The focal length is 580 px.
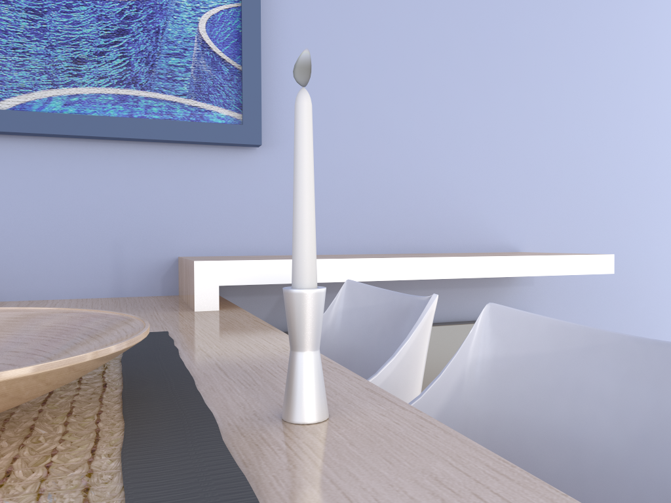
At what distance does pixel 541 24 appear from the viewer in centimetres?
229

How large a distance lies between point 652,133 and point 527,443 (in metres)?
2.16

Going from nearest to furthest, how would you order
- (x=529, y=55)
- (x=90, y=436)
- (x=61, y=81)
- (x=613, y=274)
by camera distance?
(x=90, y=436) < (x=61, y=81) < (x=529, y=55) < (x=613, y=274)

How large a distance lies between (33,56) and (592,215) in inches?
81.9

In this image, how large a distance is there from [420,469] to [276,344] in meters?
0.54

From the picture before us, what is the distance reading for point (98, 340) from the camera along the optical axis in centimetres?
62

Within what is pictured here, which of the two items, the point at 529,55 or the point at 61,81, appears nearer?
the point at 61,81

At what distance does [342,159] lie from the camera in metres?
2.01

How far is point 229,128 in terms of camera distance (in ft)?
5.93

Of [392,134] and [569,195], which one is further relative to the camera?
[569,195]

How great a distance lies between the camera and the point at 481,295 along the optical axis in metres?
2.21

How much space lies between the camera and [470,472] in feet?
1.37

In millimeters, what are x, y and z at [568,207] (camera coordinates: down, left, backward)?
(-176, -939, -2342)

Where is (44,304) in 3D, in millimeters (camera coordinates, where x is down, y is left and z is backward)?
(145, 789, -1573)

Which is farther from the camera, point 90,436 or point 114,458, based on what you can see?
point 90,436

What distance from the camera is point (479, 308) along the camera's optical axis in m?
2.21

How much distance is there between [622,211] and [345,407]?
2231 mm

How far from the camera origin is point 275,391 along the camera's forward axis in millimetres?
648

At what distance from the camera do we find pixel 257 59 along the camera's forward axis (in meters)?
1.84

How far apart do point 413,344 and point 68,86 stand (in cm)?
128

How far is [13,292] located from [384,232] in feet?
3.90

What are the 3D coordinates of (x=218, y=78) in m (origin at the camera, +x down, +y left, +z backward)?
(-0.53, 0.36, -1.80)

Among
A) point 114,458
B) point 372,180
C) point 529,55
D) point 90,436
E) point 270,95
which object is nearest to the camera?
point 114,458
